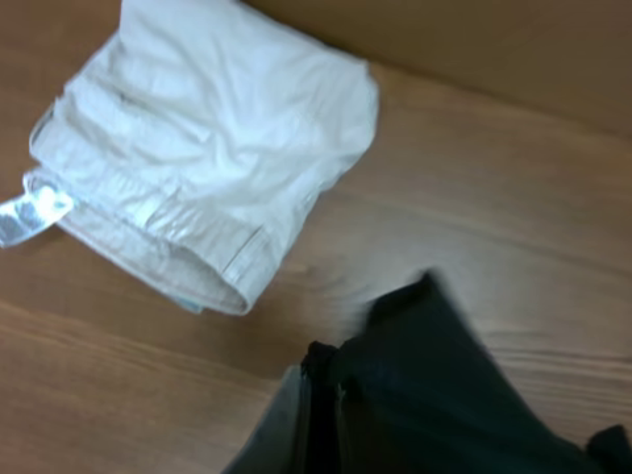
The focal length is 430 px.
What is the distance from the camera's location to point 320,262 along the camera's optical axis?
1.505ft

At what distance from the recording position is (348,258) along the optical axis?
18.13 inches

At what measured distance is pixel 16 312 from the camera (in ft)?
1.430

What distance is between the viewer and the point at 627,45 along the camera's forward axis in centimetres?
36.6

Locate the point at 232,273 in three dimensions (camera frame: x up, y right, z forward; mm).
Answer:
(-27, -63, 323)

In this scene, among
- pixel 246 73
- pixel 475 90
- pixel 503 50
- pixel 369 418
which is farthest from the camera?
pixel 475 90

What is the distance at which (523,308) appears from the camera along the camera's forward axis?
18.03 inches

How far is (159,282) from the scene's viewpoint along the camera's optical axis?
375mm

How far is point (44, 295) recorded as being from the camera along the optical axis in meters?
0.441

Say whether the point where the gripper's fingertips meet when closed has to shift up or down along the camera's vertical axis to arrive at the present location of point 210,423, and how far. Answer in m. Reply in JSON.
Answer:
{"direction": "down", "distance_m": 0.151}

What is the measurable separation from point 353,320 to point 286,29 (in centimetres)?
29.6

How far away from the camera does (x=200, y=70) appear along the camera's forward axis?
1.301 feet

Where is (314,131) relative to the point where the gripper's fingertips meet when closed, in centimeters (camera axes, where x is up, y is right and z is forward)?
(12.8, -0.3, 28.3)

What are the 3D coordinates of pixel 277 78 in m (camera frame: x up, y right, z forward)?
(0.143, -0.035, 0.388)

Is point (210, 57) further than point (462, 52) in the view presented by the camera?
No

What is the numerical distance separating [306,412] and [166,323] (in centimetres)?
40.2

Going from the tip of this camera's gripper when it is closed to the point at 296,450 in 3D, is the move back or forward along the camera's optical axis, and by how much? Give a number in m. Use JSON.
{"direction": "back", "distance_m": 0.034}

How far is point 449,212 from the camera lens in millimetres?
475

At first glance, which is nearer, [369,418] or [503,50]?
[369,418]

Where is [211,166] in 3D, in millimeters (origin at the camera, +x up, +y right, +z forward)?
(64, -94, 389)

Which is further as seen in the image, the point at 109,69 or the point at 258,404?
the point at 258,404

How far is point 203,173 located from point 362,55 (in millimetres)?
251

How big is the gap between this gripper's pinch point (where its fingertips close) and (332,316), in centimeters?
35.7

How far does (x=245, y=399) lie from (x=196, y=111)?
0.931ft

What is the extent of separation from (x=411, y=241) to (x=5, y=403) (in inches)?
17.30

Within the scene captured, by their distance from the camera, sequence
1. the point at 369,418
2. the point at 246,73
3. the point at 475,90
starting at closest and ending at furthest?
the point at 369,418 → the point at 246,73 → the point at 475,90

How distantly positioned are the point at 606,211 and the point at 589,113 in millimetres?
114
